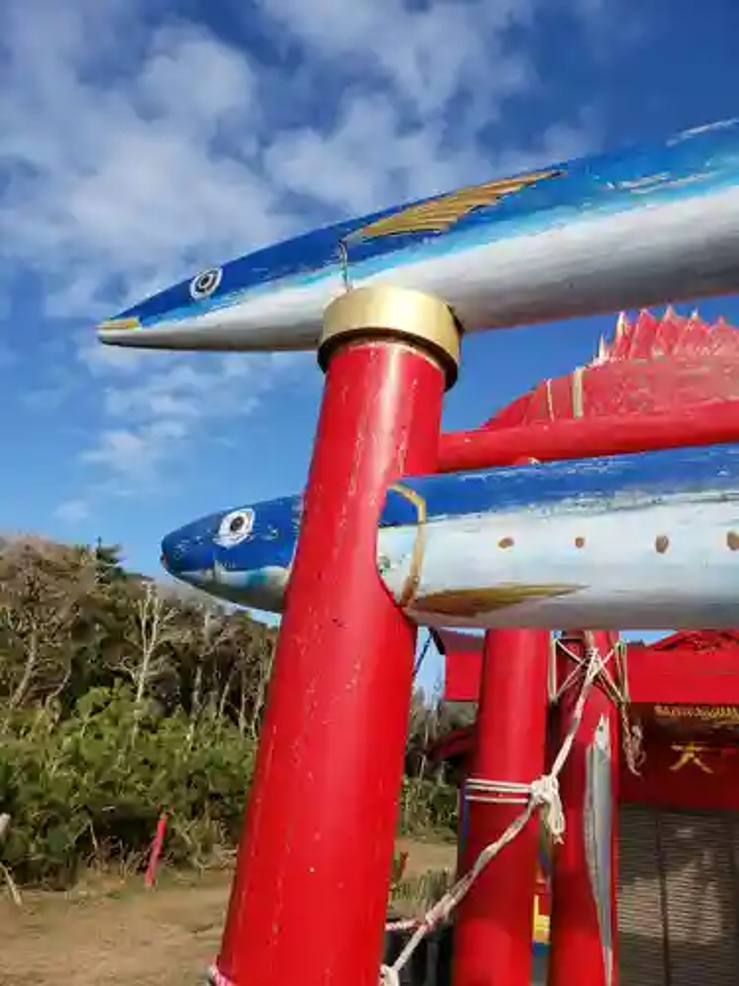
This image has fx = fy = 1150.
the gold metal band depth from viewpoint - 8.5 feet
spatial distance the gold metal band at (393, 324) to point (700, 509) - 2.6 feet
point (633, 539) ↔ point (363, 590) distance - 1.8 feet
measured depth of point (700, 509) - 7.4 feet
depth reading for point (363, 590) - 7.9 feet
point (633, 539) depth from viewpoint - 7.5 feet
